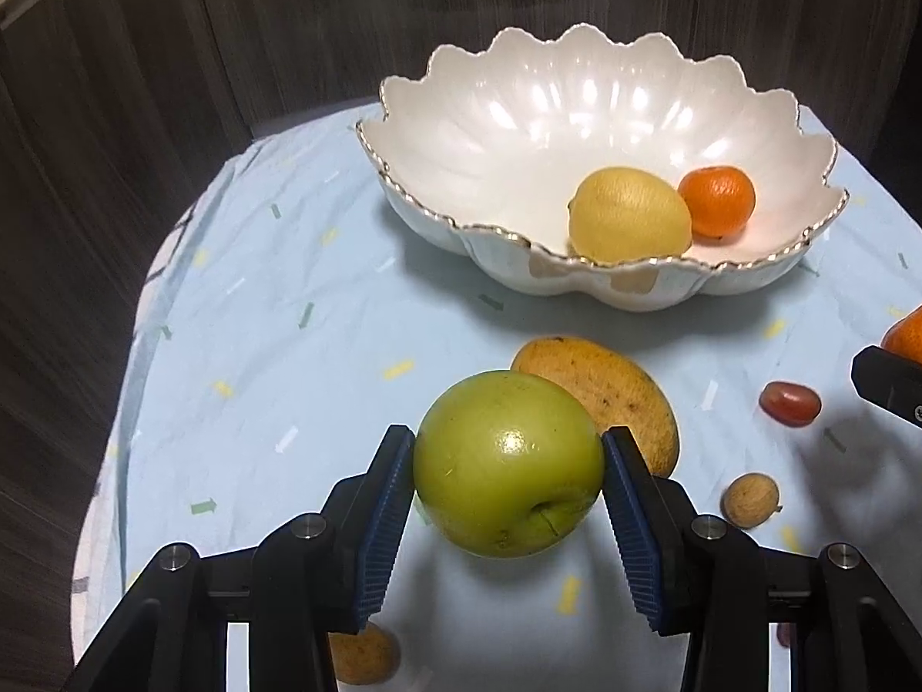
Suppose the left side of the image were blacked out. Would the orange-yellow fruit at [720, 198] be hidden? no
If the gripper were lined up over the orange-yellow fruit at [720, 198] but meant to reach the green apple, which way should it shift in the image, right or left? left
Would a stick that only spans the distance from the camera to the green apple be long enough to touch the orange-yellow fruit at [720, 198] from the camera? no
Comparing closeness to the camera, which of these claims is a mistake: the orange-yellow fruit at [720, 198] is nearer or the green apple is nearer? the orange-yellow fruit is nearer
